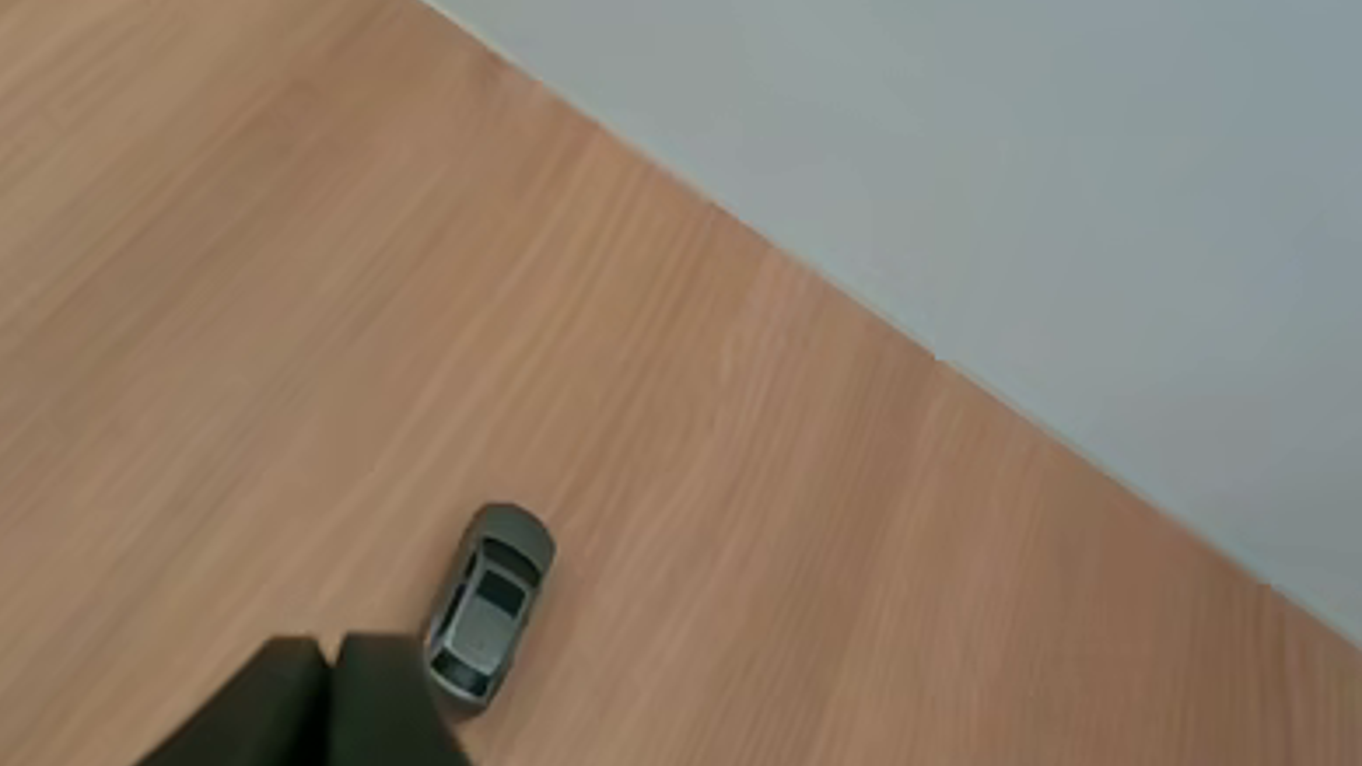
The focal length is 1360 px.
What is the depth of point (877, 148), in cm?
49.2
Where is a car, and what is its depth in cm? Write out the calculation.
Pixel: (498, 575)
Opposite edges: (441, 589), (522, 622)
Size in pixels = sqrt((522 - 441)**2 + (622 - 589)**2) = 87 px
Physical size ~ 2.4 cm
Depth = focal length * physical size / size in pixels = 1360 * 2.4 / 87 = 37.5 cm
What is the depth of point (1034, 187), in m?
0.474
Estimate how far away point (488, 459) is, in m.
0.432
